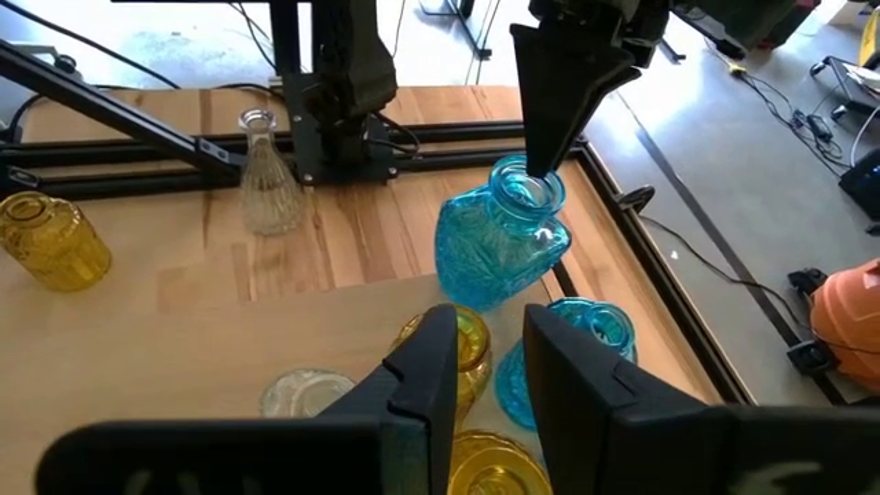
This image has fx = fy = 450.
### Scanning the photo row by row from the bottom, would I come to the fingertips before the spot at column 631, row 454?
No.

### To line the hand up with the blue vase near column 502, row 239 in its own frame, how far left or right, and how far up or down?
0.02 m right; 0.04 m down.

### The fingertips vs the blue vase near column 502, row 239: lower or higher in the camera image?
Lower.

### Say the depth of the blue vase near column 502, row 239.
0.27 m.

